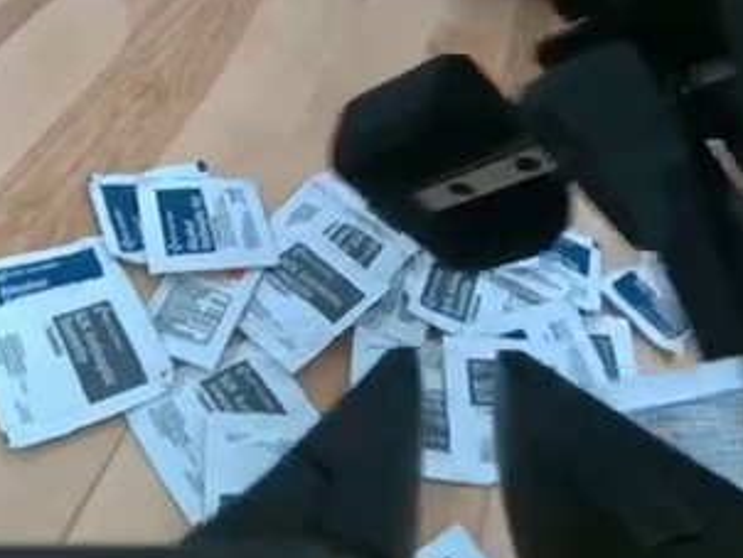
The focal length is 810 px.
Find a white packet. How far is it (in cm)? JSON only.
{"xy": [202, 217], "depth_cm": 32.0}
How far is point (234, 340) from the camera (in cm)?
28.9
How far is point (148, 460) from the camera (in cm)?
25.2
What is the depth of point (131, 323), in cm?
28.0
